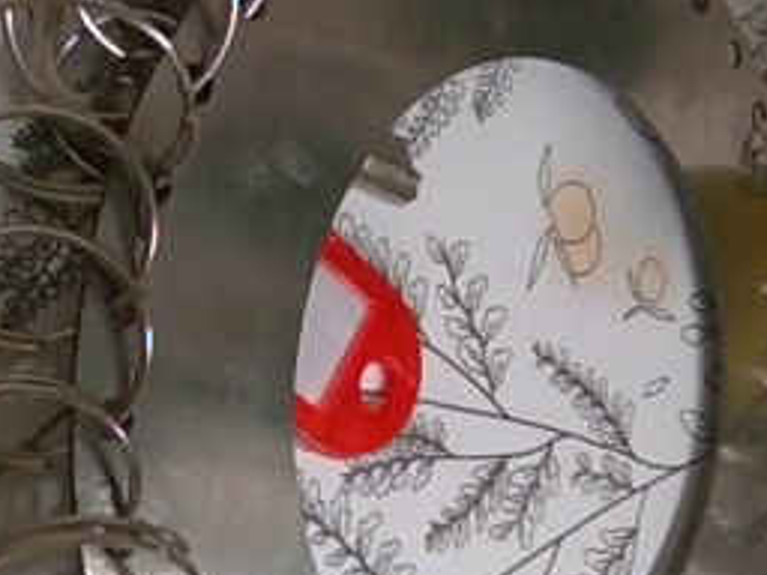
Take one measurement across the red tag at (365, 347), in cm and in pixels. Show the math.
Physical span ≈ 2.3 cm
Endpoints: (347, 455), (379, 270)
Apparent span = √((379 − 347)² + (455 − 270)²) = 188 px
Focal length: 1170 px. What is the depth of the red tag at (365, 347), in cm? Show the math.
Distance = focal length × physical span / apparent span = 1170 × 2.3 / 188 = 14.3 cm
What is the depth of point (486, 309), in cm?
15.3
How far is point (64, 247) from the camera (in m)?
0.117
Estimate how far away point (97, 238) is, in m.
0.118
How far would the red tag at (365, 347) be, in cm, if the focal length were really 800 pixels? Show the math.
Distance = focal length × physical span / apparent span = 800 × 2.3 / 188 = 9.8 cm
